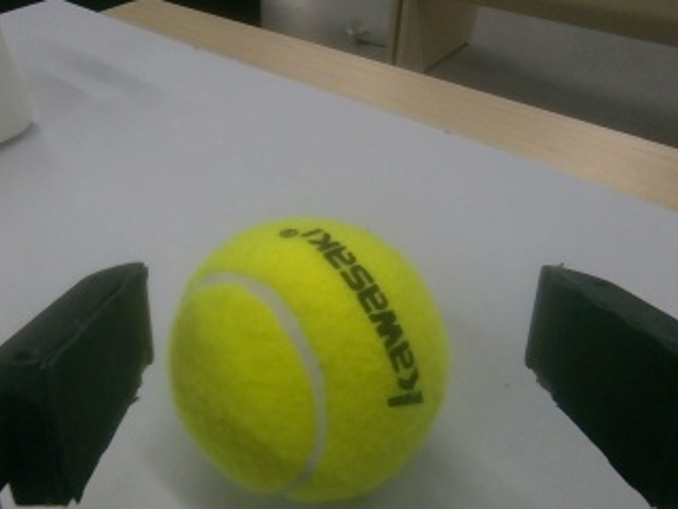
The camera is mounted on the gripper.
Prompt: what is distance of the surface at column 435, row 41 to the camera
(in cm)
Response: approx. 182 centimetres

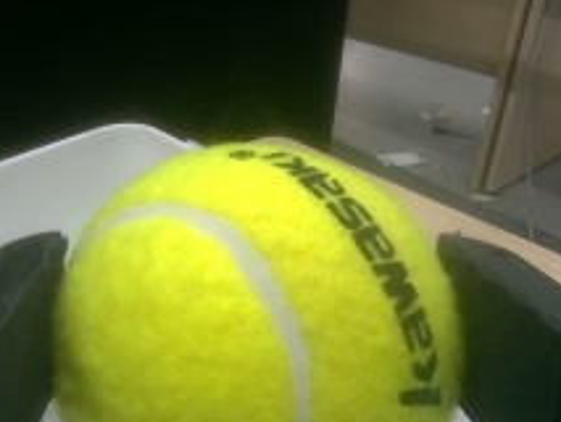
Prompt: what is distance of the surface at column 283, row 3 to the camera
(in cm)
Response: approx. 133 centimetres

